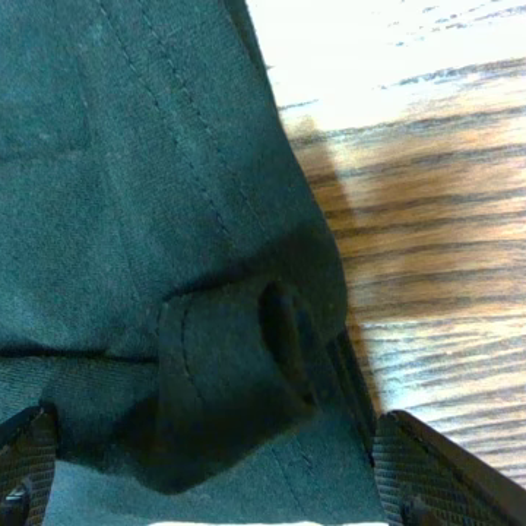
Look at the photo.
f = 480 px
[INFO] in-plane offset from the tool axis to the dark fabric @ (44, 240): left: 4.4 centimeters / up: 2.5 centimeters
